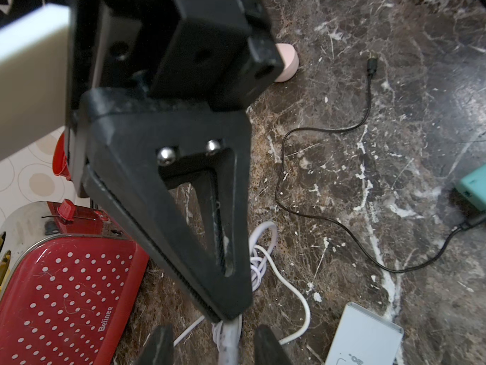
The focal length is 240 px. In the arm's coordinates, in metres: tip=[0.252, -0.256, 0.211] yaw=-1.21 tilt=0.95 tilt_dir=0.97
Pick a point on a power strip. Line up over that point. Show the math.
Power strip: at (359, 356)
Where the gripper would land: (334, 293)
Gap right in the picture ≈ 0.022 m
Gap up in the picture ≈ -0.045 m
Picture right, in the arm's axes = (cos(yaw), sin(yaw)) = (cos(-1.21), sin(-1.21)) = (0.353, -0.936)
Picture up, in the arm's axes = (-sin(yaw), cos(yaw)) = (0.936, 0.353)
Move = gap right * picture right + gap up * picture up = 0.022 * (0.353, -0.936) + (-0.045) * (0.936, 0.353) = (-0.034, -0.036) m
New position = tip + move = (0.252, -0.256) + (-0.034, -0.036) = (0.218, -0.292) m
Length of the move = sqrt((-0.034)^2 + (-0.036)^2) = 0.050 m
Lined up to begin with (within 0.02 m)? 0.050 >= 0.02, so no
